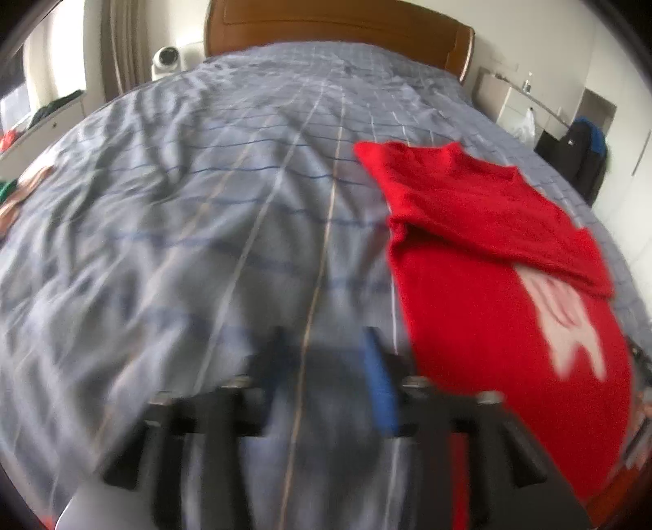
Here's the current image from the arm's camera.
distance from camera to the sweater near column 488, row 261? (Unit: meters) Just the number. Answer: 0.162
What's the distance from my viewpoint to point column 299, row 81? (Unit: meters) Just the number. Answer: 0.524
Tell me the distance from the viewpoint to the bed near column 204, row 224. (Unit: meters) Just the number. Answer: 0.155
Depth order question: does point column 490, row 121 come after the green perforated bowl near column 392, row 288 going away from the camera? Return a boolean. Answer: green perforated bowl not found
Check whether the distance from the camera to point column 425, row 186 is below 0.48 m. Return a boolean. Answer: true
